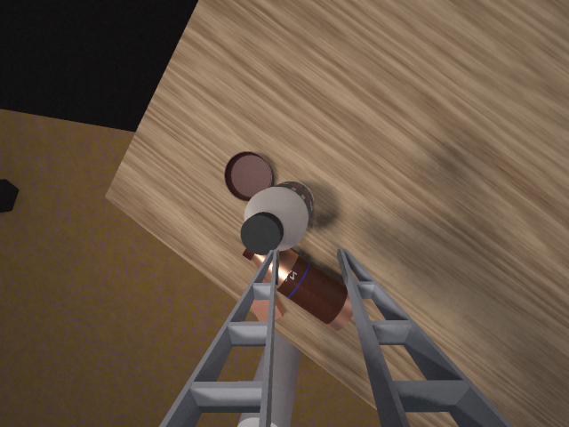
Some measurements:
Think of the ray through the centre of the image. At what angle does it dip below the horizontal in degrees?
Roughly 74 degrees

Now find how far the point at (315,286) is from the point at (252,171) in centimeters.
Roughly 17.0 cm

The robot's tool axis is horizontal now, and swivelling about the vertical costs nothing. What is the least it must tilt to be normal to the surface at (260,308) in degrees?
Roughly 90 degrees

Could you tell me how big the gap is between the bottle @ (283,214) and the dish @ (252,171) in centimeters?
Roughly 0.4 cm

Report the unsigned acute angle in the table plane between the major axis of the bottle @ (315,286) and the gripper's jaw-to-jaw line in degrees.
Roughly 33 degrees

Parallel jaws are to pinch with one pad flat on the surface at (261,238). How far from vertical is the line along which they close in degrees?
Roughly 0 degrees

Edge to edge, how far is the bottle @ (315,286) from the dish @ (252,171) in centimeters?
Roughly 4.7 cm

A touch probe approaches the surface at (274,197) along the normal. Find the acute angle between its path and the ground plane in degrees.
Roughly 28 degrees

